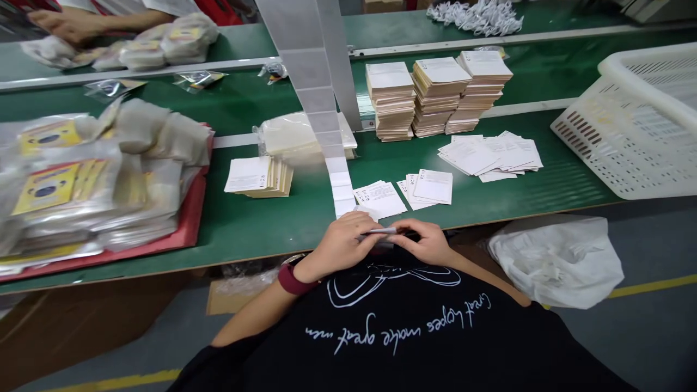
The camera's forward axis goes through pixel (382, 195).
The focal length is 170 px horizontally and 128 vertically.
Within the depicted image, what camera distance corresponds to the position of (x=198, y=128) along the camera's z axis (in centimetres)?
37.3

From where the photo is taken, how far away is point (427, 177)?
14.72 inches

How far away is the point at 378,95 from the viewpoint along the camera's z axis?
0.29m

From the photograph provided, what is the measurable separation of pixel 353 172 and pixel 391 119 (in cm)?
16.2

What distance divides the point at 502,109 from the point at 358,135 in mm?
403

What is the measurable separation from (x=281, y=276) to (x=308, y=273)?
4.3cm

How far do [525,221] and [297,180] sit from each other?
2.677 ft

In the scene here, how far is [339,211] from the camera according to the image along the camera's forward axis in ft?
1.10

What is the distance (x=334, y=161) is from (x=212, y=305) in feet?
3.02

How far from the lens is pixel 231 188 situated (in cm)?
31.0

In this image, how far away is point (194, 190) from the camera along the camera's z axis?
353 millimetres

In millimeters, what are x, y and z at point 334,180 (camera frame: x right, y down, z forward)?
(-103, -43, 369)

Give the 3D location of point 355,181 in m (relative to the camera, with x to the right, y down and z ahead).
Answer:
(-0.060, -0.041, 0.371)

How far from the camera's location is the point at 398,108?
316mm

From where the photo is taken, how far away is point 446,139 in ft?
1.40

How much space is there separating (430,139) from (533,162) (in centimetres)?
23.3

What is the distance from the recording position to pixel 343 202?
0.35m

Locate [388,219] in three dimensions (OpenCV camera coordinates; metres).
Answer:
(0.012, 0.064, 0.344)
